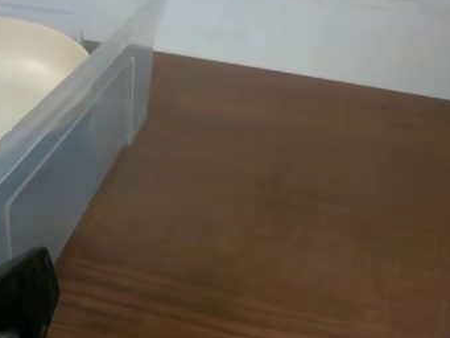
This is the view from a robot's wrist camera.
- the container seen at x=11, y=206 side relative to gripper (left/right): left
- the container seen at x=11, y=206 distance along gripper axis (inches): 3.3
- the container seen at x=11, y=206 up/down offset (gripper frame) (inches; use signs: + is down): 1.9
